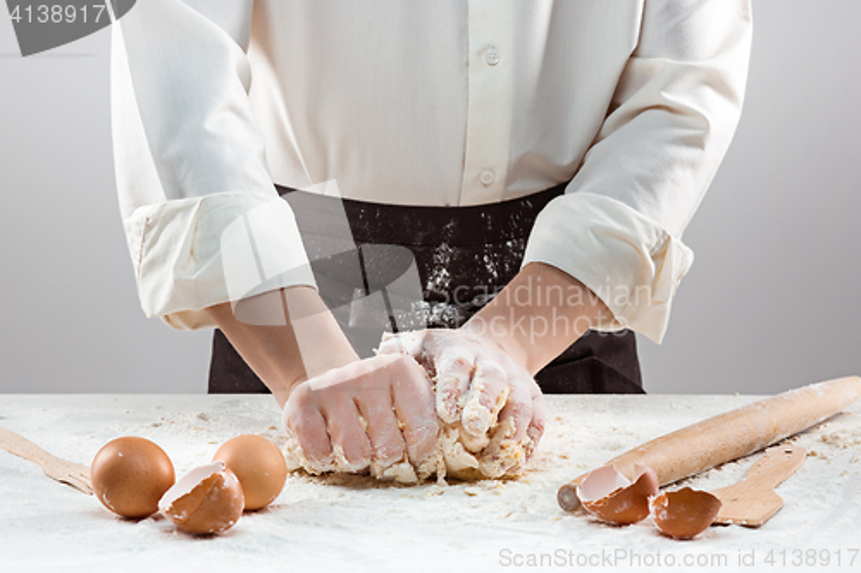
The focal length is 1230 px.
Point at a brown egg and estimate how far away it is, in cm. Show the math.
Location: (205, 499)
Endpoints: (164, 513), (241, 487)
Apparent size = sqrt((241 - 164)^2 + (513 - 487)^2) = 81 px
Actual size ≈ 4.8 cm
Depth = focal length * actual size / apparent size = 1230 * 4.8 / 81 = 72.9 cm
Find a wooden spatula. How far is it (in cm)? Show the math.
Location: (760, 487)
Endpoints: (725, 522), (798, 446)
Apparent size = sqrt((798 - 725)^2 + (522 - 446)^2) = 105 px
Actual size ≈ 6.8 cm
Depth = focal length * actual size / apparent size = 1230 * 6.8 / 105 = 79.7 cm
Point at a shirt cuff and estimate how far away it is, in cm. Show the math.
Location: (212, 253)
Endpoints: (135, 267), (300, 238)
Apparent size = sqrt((300 - 135)^2 + (267 - 238)^2) = 168 px
Actual size ≈ 12.7 cm
Depth = focal length * actual size / apparent size = 1230 * 12.7 / 168 = 93.0 cm
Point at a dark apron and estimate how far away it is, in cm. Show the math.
Location: (439, 283)
Endpoints: (216, 331), (632, 334)
Apparent size = sqrt((632 - 216)^2 + (334 - 331)^2) = 416 px
Actual size ≈ 37.8 cm
Depth = focal length * actual size / apparent size = 1230 * 37.8 / 416 = 111.8 cm
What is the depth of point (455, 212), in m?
1.102
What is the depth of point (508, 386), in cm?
85.4
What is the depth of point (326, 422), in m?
0.836
